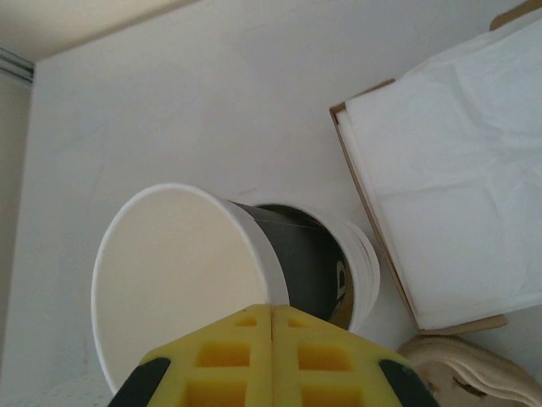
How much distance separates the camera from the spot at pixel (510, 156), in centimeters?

roughly 25.3 centimeters

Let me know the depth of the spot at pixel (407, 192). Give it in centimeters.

roughly 27.7 centimeters

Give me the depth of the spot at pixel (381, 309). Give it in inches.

roughly 12.4 inches

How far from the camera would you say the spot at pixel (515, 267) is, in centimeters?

roughly 24.6 centimeters

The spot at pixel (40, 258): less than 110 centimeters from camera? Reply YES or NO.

YES

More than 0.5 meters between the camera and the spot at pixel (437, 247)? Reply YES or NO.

NO

